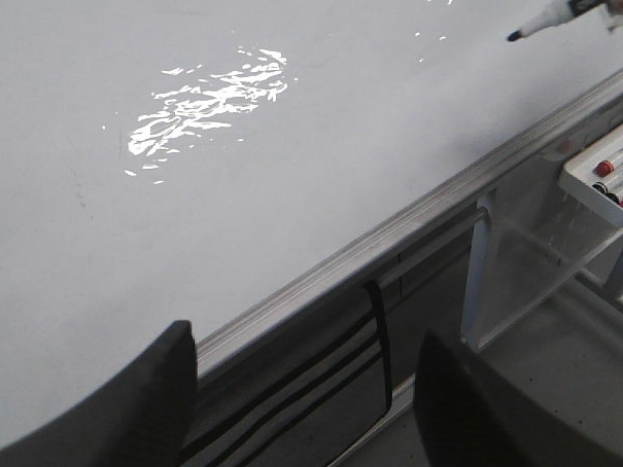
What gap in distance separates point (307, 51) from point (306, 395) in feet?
1.02

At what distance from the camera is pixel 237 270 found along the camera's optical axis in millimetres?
310

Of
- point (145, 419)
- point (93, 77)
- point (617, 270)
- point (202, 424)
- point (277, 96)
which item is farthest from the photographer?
point (617, 270)

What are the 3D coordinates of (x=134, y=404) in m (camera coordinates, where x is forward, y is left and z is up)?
(0.079, 0.027, -0.026)

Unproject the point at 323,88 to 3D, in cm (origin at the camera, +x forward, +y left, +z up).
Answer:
(31.6, -0.8, 9.1)

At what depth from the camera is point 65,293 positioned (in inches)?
10.82

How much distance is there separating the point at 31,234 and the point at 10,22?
0.10 meters

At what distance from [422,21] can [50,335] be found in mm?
296

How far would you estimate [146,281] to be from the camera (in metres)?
0.29

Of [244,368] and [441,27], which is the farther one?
[244,368]

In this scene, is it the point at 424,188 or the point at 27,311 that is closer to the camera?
the point at 27,311

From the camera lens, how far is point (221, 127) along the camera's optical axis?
29.5 centimetres

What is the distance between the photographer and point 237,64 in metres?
0.29

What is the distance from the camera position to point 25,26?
248 millimetres

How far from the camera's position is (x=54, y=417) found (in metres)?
0.28

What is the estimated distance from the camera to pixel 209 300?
1.004 feet

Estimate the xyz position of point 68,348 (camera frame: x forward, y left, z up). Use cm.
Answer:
(28.0, 13.2, -6.2)

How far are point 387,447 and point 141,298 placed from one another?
0.90 m

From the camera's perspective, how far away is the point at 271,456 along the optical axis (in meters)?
0.51

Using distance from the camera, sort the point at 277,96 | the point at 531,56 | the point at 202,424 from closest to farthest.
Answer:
the point at 277,96 → the point at 531,56 → the point at 202,424

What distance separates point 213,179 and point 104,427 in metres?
0.23

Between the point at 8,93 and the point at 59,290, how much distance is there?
104 mm

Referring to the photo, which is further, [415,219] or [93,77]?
[415,219]
